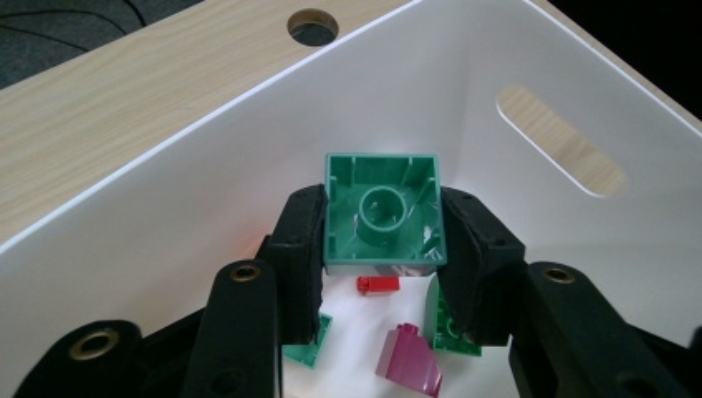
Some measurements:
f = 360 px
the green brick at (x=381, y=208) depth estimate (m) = 0.095
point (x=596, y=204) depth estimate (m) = 0.203
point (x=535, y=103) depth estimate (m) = 0.341
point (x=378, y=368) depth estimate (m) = 0.224
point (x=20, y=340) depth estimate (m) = 0.116
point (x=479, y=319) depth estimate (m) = 0.071
